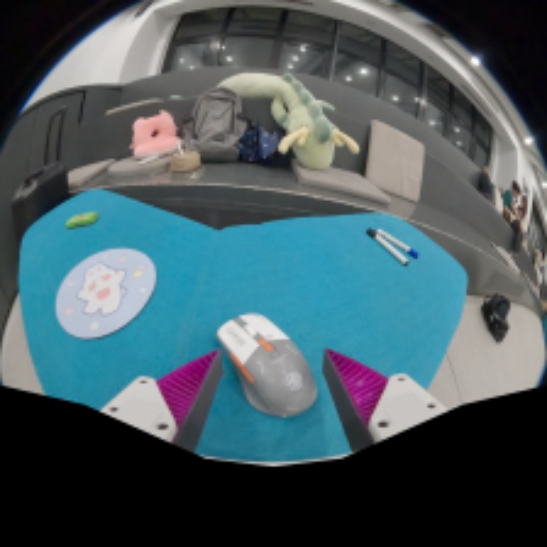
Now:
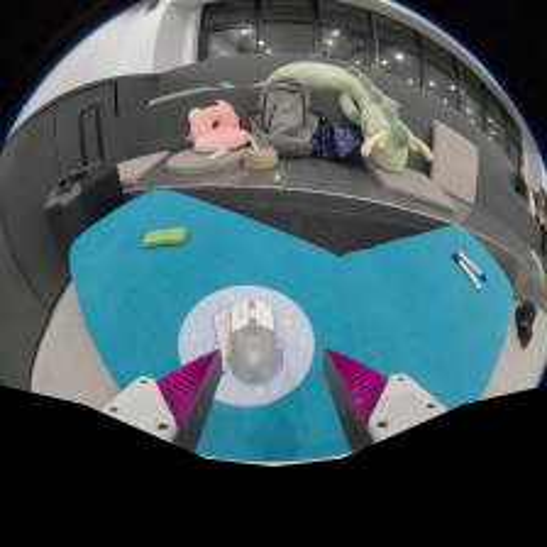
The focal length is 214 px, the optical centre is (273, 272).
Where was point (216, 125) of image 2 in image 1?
[155, 134]
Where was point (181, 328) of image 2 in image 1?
[65, 279]
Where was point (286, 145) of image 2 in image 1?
[211, 149]
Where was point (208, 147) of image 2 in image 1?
[144, 153]
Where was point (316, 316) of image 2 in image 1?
[166, 271]
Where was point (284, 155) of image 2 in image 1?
[210, 159]
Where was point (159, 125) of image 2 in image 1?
[111, 134]
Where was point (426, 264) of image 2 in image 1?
[324, 236]
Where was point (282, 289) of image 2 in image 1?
[146, 251]
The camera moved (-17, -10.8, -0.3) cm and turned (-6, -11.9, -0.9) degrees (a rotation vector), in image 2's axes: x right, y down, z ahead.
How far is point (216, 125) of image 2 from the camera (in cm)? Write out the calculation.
In image 1: (155, 134)
Lens distortion: too large to triangulate
Estimated depth: about 93.5 cm
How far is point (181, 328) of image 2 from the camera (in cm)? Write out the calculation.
In image 1: (65, 279)
Lens distortion: too large to triangulate
Estimated depth: about 30.5 cm
